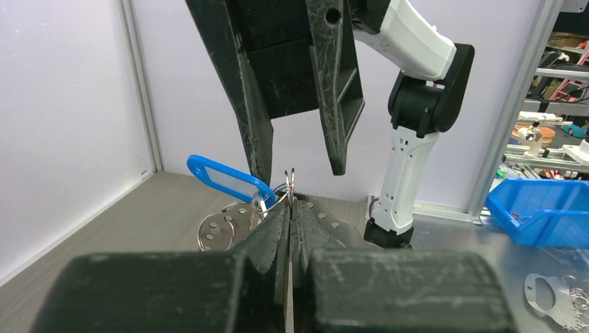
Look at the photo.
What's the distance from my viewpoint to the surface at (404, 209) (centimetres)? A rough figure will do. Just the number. 53
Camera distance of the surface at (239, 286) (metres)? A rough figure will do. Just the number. 0.04
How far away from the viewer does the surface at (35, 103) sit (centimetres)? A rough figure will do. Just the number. 64
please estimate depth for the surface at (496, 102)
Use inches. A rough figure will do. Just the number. 28
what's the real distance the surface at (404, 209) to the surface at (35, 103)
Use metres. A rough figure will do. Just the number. 0.80
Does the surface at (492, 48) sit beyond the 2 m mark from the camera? Nope.
